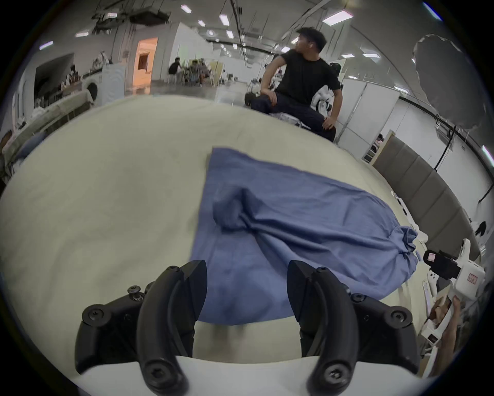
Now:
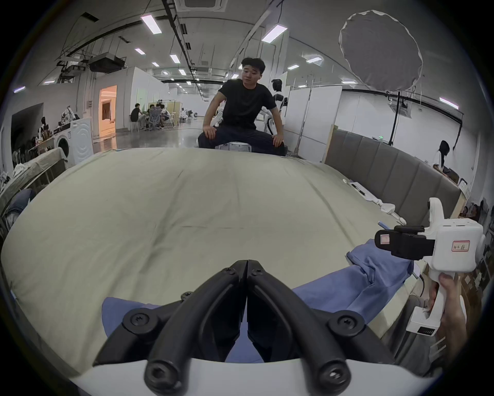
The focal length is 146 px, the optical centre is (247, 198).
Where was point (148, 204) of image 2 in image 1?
[202, 165]
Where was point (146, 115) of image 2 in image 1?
[185, 70]
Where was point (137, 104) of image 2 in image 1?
[178, 58]
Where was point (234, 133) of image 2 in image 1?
[288, 104]
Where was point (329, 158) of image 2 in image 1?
[379, 163]
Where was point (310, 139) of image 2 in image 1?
[354, 133]
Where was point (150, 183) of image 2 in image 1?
[201, 136]
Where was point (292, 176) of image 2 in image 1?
[353, 172]
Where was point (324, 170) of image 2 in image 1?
[375, 175]
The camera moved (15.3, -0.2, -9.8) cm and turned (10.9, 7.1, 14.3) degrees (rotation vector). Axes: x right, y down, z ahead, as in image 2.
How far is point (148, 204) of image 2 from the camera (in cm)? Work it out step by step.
In image 1: (202, 165)
Lens distortion: too large to triangulate
Depth ≈ 34.3 cm
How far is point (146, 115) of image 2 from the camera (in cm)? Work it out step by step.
In image 1: (185, 70)
Lens distortion: too large to triangulate
Depth ≈ 437.7 cm
